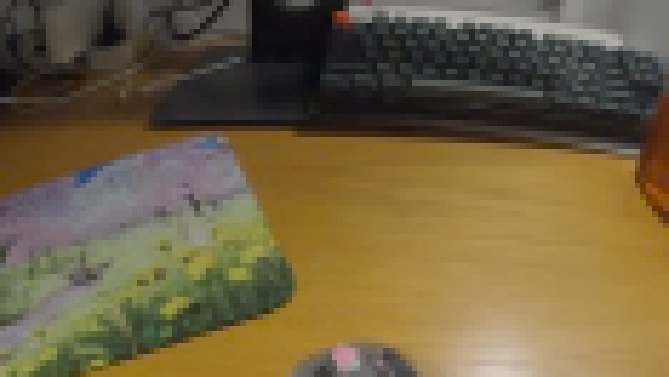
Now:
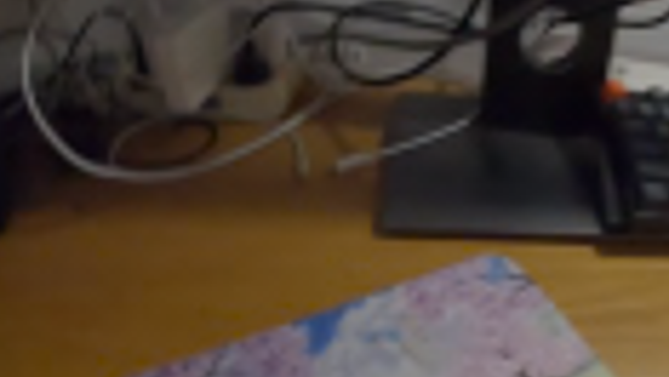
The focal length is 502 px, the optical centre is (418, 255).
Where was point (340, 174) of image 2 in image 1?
[144, 95]
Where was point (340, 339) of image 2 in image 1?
[93, 179]
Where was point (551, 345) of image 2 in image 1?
[220, 181]
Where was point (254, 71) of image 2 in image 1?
[111, 34]
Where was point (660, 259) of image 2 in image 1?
[352, 137]
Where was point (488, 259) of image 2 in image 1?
[207, 136]
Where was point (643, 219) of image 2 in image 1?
[328, 103]
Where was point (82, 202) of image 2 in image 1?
out of view
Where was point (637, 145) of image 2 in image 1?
[335, 50]
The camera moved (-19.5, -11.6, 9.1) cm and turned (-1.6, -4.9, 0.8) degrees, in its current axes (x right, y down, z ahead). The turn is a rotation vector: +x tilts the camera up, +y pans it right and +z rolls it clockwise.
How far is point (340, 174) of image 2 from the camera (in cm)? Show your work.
In image 1: (144, 95)
Lens distortion: too large to triangulate
Depth by eye ≈ 38.9 cm
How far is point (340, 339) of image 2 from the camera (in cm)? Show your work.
In image 1: (93, 179)
Lens distortion: too large to triangulate
Depth by eye ≈ 27.5 cm
